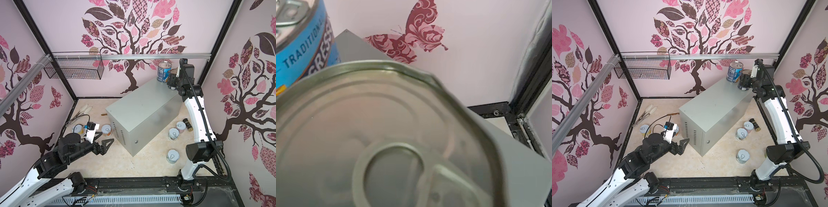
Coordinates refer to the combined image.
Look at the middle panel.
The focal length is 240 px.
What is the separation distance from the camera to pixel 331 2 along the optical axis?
1.173 ft

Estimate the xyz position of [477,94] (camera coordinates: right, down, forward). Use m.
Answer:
(0.147, -0.026, 0.625)

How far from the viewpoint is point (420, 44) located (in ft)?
1.559

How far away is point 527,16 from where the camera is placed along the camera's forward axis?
46.6 centimetres

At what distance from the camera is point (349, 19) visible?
1.291 feet

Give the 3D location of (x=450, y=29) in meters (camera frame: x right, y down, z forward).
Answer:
(0.066, -0.131, 0.459)

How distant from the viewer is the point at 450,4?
1.345 feet

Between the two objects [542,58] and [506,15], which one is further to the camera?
[542,58]

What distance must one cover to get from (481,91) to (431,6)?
27.5 centimetres

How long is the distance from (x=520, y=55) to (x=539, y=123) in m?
0.162

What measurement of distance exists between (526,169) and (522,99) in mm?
461

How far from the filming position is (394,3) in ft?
1.270

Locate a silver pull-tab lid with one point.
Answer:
[359, 181]

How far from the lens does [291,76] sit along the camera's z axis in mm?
98

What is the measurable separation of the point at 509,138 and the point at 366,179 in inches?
5.95

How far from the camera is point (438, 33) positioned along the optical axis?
46.0cm
